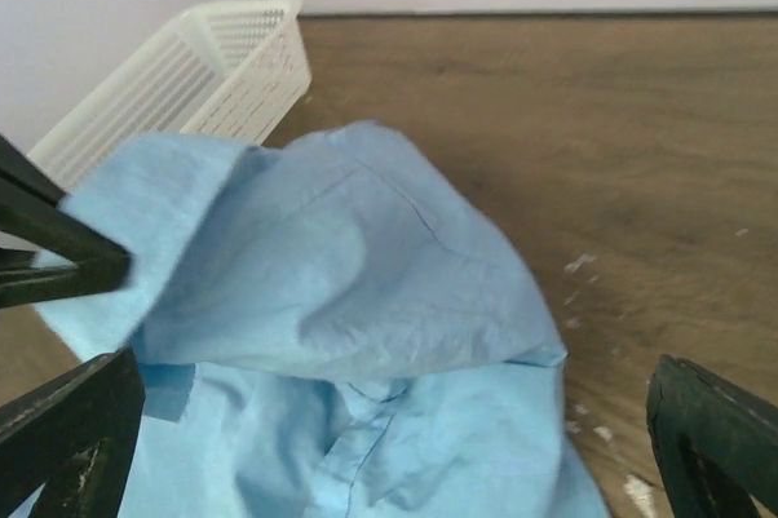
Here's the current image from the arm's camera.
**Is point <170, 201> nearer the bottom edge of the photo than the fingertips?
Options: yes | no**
no

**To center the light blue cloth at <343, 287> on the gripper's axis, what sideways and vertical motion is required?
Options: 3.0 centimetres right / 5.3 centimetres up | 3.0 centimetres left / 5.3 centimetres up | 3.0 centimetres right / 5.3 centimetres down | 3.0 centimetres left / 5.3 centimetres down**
3.0 centimetres left / 5.3 centimetres down

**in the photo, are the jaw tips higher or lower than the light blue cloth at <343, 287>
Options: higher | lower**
lower

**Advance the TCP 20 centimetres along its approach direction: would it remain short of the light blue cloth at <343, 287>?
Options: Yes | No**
No

